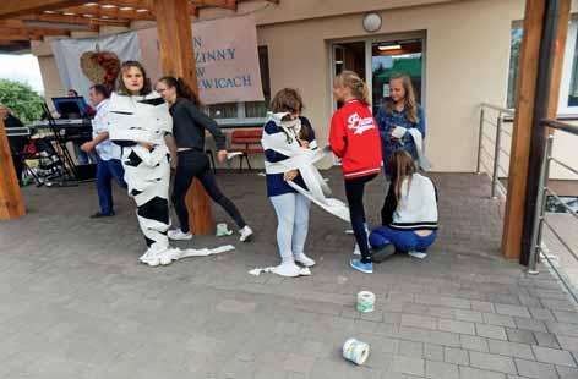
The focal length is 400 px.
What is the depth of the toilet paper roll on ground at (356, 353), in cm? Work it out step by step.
Endpoints: (342, 345), (369, 356)
Actual span ~ 14.2 cm
Span in pixels = sqrt((369 - 342)**2 + (356 - 345)**2) = 29 px
Distance from the camera = focal length * actual span / span in pixels = 400 * 14.2 / 29 = 195.9 cm
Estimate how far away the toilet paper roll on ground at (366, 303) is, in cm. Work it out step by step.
Endpoints: (366, 290), (366, 313)
Actual span ~ 13.8 cm
Span in pixels = 313 - 290 = 23 px
Distance from the camera = focal length * actual span / span in pixels = 400 * 13.8 / 23 = 240.0 cm
